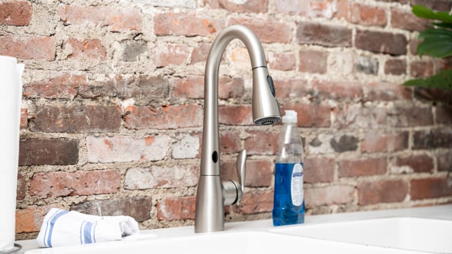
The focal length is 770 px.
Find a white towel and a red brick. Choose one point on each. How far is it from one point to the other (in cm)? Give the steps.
White towel: pixel (83, 229), depth ≈ 142.7 cm
Red brick: pixel (76, 119), depth ≈ 157.2 cm
Offset in the image plane ≈ 20.7 cm
Depth offset = 157.2 − 142.7 = 14.5 cm
Total distance = √(offset in the image plane² + depth offset²) = √(20.7² + 14.5²) = 25.3 cm
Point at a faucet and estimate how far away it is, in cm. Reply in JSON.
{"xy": [210, 146], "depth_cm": 153.8}
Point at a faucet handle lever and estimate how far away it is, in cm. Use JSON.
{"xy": [241, 173], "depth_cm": 157.6}
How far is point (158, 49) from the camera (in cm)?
166.0
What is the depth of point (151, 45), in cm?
165.3
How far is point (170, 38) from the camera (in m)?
1.67
